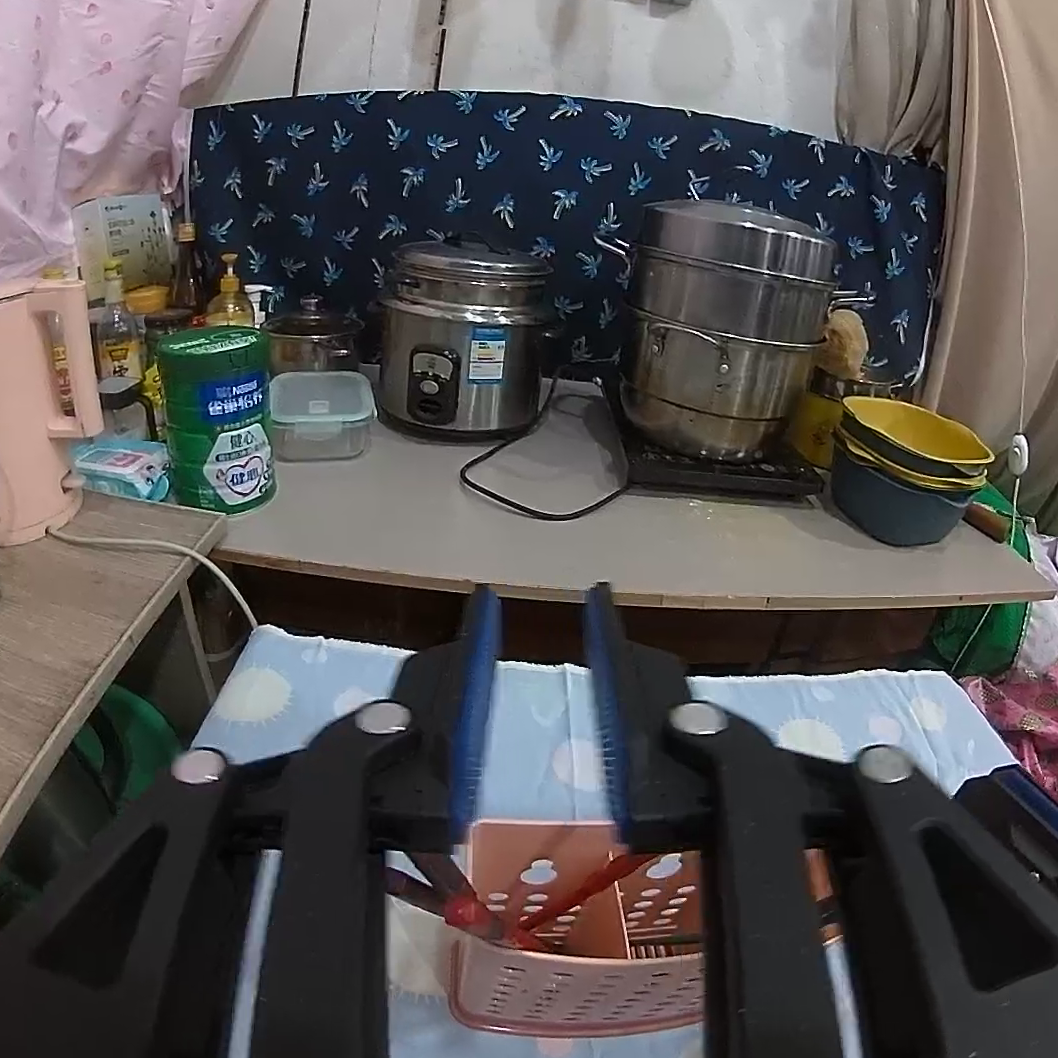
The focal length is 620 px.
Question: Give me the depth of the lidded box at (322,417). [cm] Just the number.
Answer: 73.0

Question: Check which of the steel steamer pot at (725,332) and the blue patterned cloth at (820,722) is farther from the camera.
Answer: steel steamer pot

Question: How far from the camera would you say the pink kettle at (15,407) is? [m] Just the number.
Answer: 0.411

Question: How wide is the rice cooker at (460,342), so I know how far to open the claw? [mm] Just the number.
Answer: 225

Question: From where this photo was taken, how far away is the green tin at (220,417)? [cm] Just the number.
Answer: 56.5

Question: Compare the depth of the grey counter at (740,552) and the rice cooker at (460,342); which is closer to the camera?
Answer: grey counter

